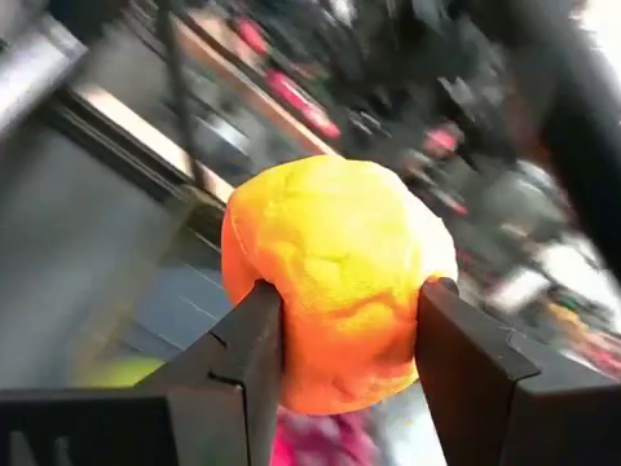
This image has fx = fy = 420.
Question: How far away from the viewer does point column 417, row 221 sit?
A: 10.5 centimeters
B: 15.1 centimeters
C: 21.9 centimeters
Answer: A

Question: Say the depth of point column 70, row 187.
A: 101.8 centimeters
B: 43.8 centimeters
C: 66.8 centimeters
D: 155.2 centimeters
Answer: B

Question: Work out how far point column 267, row 431 is from the camera's viewpoint.
A: 1.0 centimeters
B: 2.0 centimeters
C: 7.9 centimeters
D: 4.0 centimeters
Answer: C

Question: what depth is point column 71, row 338 at
A: 16.2 centimeters
B: 62.0 centimeters
C: 121.4 centimeters
D: 31.7 centimeters
Answer: D

Question: Seen from the camera, which is farther off, point column 514, row 434 or point column 440, row 422?
A: point column 514, row 434
B: point column 440, row 422
Answer: B

Question: How far away from the viewer does point column 88, row 153 sit?
A: 50.3 centimeters
B: 97.1 centimeters
Answer: A

